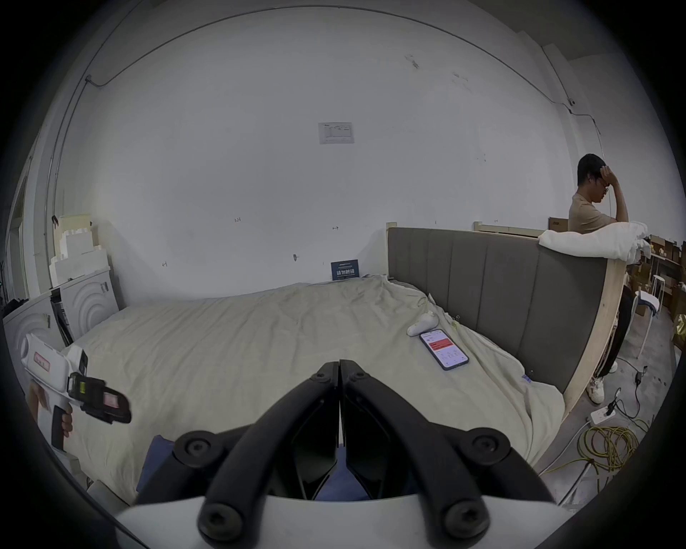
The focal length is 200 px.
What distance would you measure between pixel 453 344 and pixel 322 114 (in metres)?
1.432

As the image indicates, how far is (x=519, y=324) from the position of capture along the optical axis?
0.346 meters

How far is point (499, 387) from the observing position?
1.026 feet

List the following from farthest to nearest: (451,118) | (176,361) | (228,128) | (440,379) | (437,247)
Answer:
(451,118) → (228,128) → (437,247) → (176,361) → (440,379)

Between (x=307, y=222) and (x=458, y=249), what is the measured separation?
2.946 ft

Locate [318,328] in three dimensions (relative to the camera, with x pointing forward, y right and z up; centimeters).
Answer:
(68.5, -8.4, -18.5)

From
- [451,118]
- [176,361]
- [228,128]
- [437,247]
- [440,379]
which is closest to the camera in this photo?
[440,379]

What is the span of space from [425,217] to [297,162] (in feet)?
3.079

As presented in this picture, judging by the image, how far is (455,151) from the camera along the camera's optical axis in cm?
125.3

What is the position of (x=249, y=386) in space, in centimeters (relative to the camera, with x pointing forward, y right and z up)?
(41.9, -23.2, -27.5)

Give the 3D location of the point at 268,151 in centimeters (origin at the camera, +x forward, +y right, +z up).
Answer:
(106.3, -46.5, 76.8)

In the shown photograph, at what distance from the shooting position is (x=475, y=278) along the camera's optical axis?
0.504 metres

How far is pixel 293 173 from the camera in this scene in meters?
1.126

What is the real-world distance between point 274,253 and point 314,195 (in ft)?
1.427

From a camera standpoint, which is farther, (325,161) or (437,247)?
(325,161)

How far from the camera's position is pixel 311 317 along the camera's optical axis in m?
0.771

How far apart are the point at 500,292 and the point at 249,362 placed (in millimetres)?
703

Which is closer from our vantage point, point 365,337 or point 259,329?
point 365,337

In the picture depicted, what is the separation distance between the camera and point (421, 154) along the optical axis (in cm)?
122.4

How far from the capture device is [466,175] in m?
1.313

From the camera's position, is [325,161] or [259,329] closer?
[259,329]

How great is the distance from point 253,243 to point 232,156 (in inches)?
23.32

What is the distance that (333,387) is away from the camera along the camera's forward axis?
82 mm
